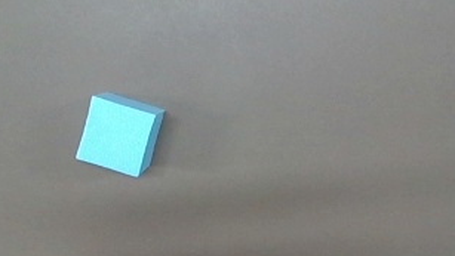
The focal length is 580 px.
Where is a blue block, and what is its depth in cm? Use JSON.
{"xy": [122, 128], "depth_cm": 51.5}
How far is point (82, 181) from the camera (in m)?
0.58
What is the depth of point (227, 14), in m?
0.56
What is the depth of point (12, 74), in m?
0.57
